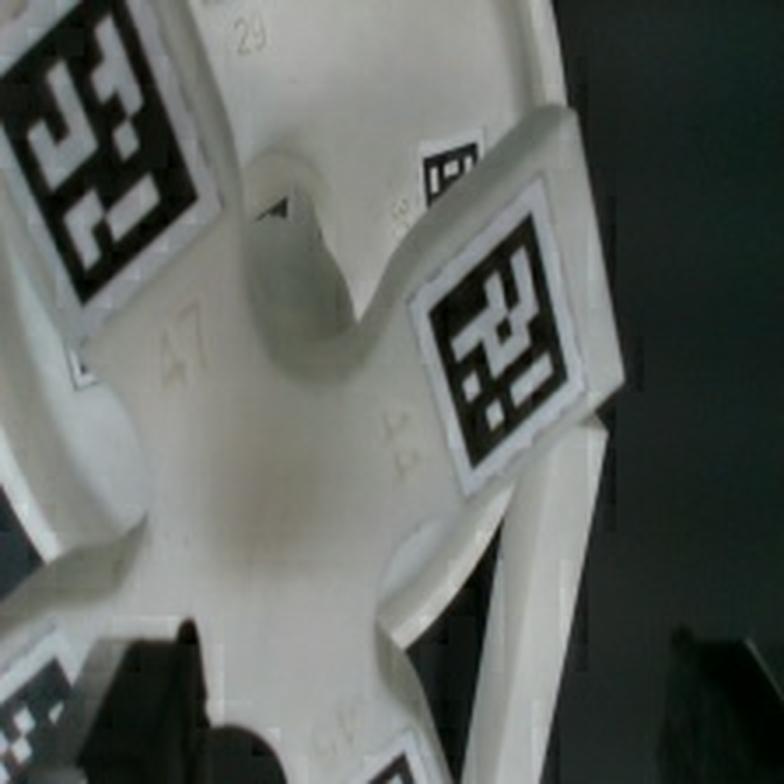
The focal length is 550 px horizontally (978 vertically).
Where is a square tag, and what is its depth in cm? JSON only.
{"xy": [495, 327], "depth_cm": 9.6}
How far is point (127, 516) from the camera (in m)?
0.21
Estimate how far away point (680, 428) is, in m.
0.25
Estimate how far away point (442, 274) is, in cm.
9.2
